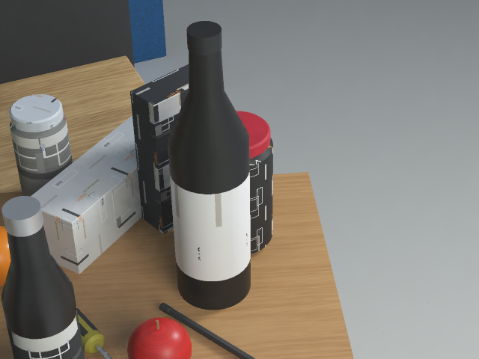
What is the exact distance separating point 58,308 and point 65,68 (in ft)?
2.067

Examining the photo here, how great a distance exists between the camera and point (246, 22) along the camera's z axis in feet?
10.236

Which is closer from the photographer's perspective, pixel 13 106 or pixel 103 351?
pixel 103 351

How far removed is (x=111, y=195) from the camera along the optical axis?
1.063 meters

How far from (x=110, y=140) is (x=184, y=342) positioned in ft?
0.984

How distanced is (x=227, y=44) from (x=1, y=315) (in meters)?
2.084

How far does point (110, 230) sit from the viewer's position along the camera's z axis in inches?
42.70

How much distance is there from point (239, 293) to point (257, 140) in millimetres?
156

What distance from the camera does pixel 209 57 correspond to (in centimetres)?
86.3

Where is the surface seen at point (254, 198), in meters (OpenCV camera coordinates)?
(0.015, 0.020, 1.028)

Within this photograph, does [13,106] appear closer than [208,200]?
No

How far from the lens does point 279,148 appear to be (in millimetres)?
2593

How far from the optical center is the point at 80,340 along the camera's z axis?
2.868 feet

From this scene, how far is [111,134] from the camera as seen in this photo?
3.740 ft

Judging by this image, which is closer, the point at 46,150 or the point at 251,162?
the point at 251,162

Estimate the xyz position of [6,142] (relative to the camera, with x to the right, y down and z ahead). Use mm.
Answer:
(-291, -46, 1255)

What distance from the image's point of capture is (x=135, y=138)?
1.062 meters

